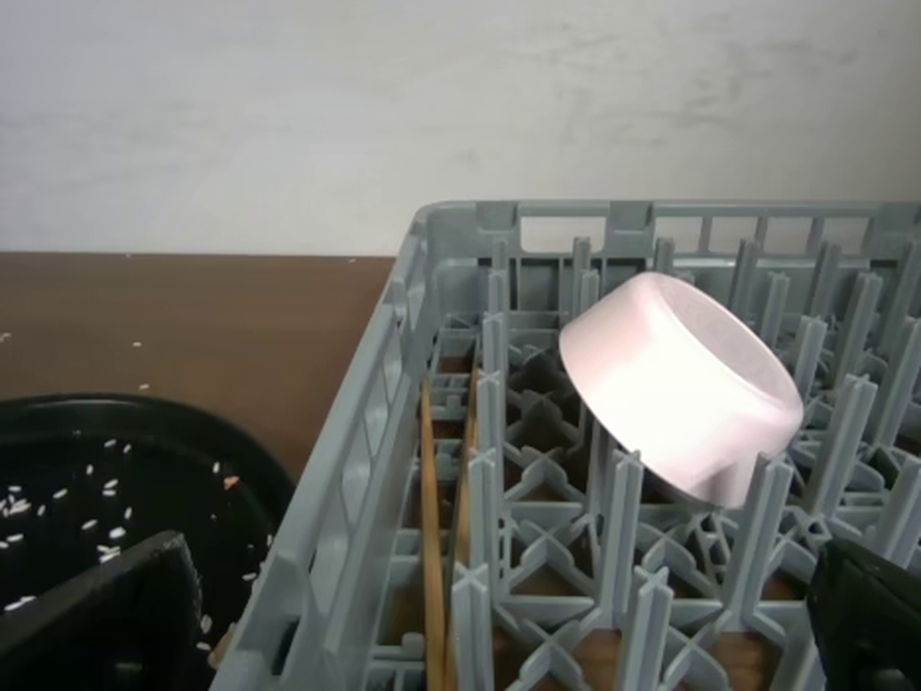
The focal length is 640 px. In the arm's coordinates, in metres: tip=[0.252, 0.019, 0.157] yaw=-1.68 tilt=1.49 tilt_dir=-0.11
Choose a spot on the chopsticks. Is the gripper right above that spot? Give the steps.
Chopsticks: at (426, 514)
Where the gripper would land: below the picture
Error right in the picture ≈ -0.038 m
Error up in the picture ≈ 0.162 m
Picture right, in the arm's axes = (cos(yaw), sin(yaw)) = (cos(-1.68), sin(-1.68)) = (-0.109, -0.994)
Picture up, in the arm's axes = (-sin(yaw), cos(yaw)) = (0.994, -0.109)
Move = error right × picture right + error up × picture up = -0.038 × (-0.109, -0.994) + 0.162 × (0.994, -0.109) = (0.165, 0.020) m
Goal = tip + move = (0.252, 0.019) + (0.165, 0.020) = (0.417, 0.039) m
Distance to move = √(0.165² + 0.020²) = 0.166 m
Lined up (within 0.02 m)? 0.166 ≥ 0.02, so no
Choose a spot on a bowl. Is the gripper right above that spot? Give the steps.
Bowl: at (681, 384)
Where the gripper would land: below the picture
Error right in the picture ≈ 0.075 m
Error up in the picture ≈ 0.154 m
Picture right, in the arm's axes = (cos(yaw), sin(yaw)) = (cos(-1.68), sin(-1.68)) = (-0.109, -0.994)
Picture up, in the arm's axes = (-sin(yaw), cos(yaw)) = (0.994, -0.109)
Move = error right × picture right + error up × picture up = 0.075 × (-0.109, -0.994) + 0.154 × (0.994, -0.109) = (0.145, -0.091) m
Goal = tip + move = (0.252, 0.019) + (0.145, -0.091) = (0.397, -0.072) m
Distance to move = √(0.145² + (-0.091)²) = 0.171 m
Lined up (within 0.02 m)? 0.171 ≥ 0.02, so no
